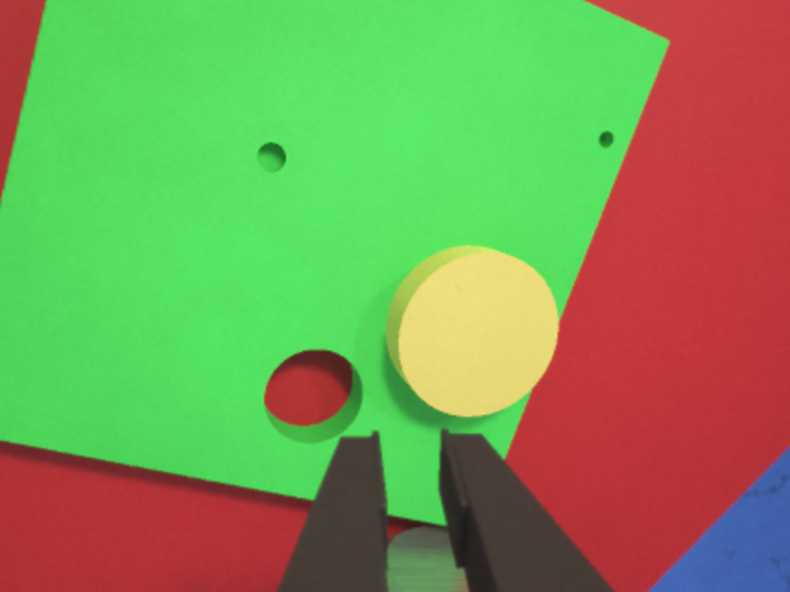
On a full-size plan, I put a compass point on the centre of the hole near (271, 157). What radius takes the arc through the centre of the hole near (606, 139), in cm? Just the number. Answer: 10
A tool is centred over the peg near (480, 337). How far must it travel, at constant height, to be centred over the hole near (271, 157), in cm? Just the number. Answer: 8
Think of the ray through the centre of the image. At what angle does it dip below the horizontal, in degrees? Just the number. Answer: 69
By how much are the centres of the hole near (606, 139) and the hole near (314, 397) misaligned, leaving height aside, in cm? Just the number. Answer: 12
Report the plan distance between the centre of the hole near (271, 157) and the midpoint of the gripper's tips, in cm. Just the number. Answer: 4
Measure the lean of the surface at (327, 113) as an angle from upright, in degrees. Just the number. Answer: 90
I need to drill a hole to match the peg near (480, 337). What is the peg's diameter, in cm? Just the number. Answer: 5
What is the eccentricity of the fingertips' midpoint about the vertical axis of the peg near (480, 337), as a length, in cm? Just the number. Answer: 5
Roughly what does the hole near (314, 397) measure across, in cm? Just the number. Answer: 3
